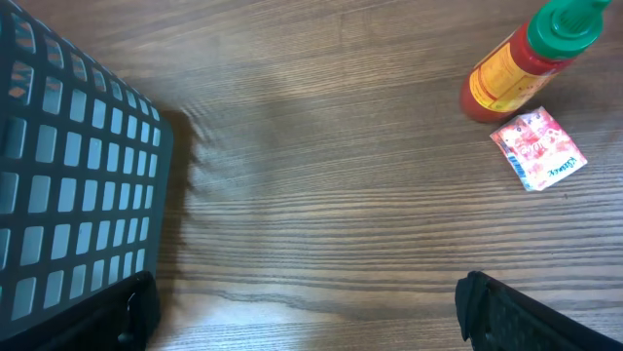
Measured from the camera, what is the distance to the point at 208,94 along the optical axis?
0.419m

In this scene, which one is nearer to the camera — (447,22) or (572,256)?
(572,256)

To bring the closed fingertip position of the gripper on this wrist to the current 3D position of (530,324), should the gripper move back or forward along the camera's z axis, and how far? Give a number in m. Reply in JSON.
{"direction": "back", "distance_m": 0.027}

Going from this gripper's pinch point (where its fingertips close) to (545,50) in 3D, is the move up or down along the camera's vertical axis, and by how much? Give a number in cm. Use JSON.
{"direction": "up", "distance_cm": 12.0}

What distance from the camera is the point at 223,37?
0.424 meters

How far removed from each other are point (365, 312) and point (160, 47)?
1.442 feet

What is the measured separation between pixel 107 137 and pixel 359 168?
0.261 meters

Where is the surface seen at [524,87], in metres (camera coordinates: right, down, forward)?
(0.175, -0.073, 0.259)

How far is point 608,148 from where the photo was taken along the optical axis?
13.21 inches

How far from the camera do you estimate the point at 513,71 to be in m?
0.246

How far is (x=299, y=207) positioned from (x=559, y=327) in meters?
0.329

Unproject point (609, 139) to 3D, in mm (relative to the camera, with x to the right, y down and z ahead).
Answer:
(320, -39, 336)

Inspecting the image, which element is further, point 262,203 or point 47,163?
point 262,203

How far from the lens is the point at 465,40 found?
371 mm

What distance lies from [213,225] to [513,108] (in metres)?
0.358

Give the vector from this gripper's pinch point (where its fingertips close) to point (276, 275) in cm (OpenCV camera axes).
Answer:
(-4.2, 8.6, 28.6)

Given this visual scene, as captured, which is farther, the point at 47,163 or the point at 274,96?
the point at 274,96

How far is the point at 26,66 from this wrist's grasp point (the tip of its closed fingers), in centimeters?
24.6

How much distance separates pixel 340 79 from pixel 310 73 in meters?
0.039

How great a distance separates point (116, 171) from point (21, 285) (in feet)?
0.385

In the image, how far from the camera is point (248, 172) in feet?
1.309

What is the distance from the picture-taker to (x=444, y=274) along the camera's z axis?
351 millimetres

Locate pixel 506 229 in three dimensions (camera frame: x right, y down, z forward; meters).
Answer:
(0.214, 0.059, 0.344)

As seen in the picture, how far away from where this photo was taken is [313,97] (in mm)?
395

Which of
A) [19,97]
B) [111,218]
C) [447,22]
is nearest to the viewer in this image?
[19,97]

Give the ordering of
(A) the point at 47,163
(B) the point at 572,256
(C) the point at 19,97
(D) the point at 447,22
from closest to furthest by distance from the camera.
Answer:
(C) the point at 19,97, (A) the point at 47,163, (B) the point at 572,256, (D) the point at 447,22

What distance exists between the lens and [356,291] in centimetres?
36.4
